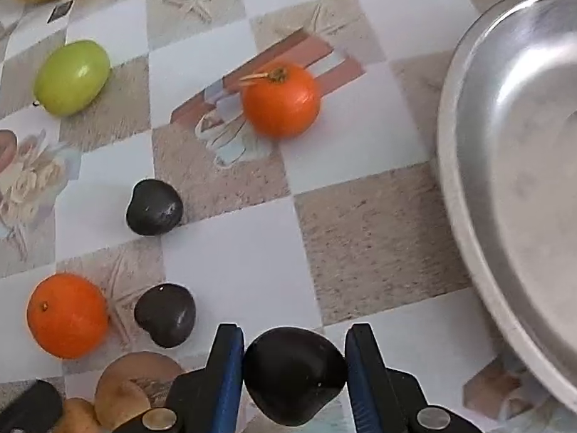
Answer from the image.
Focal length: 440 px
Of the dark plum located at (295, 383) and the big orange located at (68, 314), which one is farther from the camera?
The big orange.
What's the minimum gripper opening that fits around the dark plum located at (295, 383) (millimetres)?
28 millimetres.
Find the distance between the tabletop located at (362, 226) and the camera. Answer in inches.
7.5 inches.
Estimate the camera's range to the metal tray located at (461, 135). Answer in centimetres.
16.7 centimetres.
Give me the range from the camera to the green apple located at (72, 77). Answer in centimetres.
21.9 centimetres.
